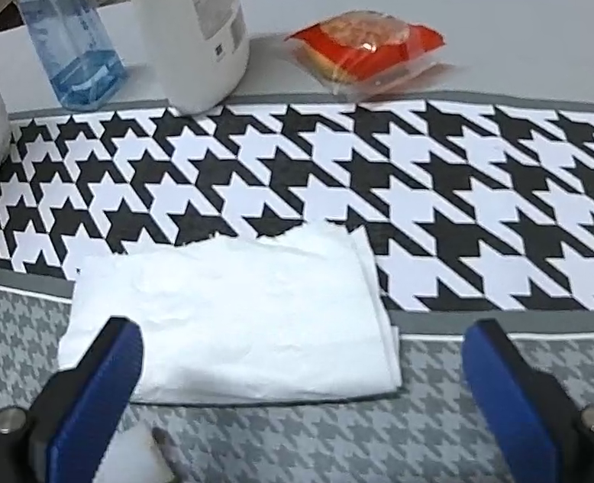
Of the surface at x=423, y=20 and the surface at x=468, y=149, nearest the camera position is the surface at x=468, y=149.
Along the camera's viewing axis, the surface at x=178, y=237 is 7.7 inches out.
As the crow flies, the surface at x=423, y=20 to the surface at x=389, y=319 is 8.3 inches.
